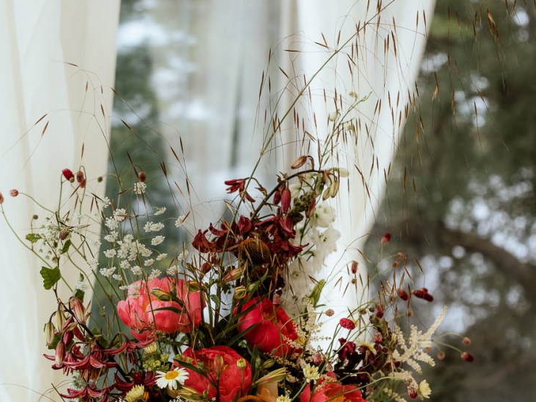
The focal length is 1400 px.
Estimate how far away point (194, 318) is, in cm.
164.4
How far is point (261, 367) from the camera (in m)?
1.66
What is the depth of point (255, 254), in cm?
168.2
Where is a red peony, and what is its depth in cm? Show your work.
Location: (160, 307)
Edge pixels: (117, 309), (202, 304)
Apparent span = sqrt((202 - 117)**2 + (309 - 304)**2) = 85 px
Real span ~ 10.0 cm
Depth = focal length * real span / apparent span = 1400 * 10.0 / 85 = 164.7 cm
